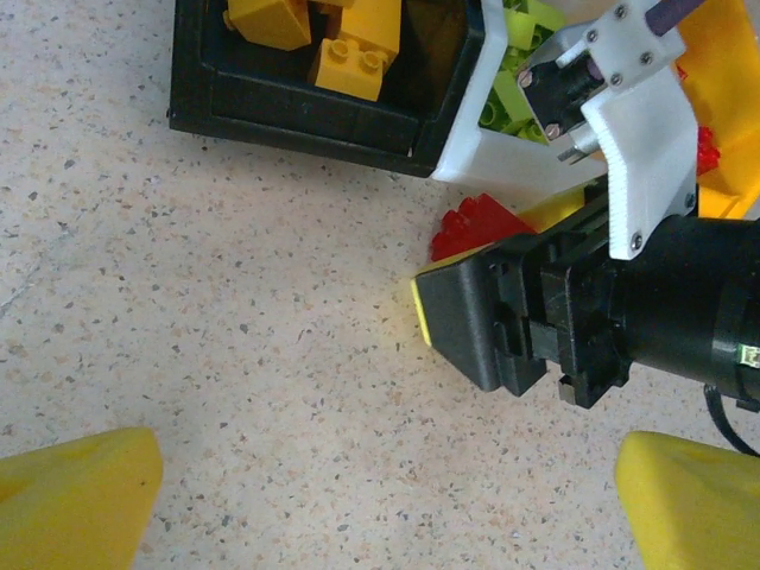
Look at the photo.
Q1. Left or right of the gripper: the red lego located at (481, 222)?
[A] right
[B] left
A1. A

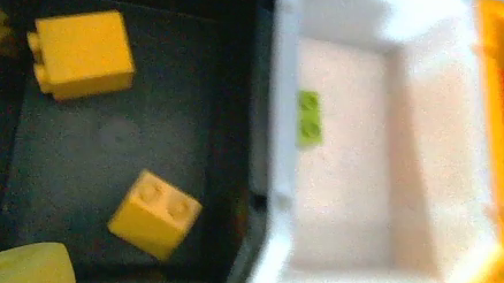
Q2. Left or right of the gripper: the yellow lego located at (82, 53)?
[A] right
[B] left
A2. B

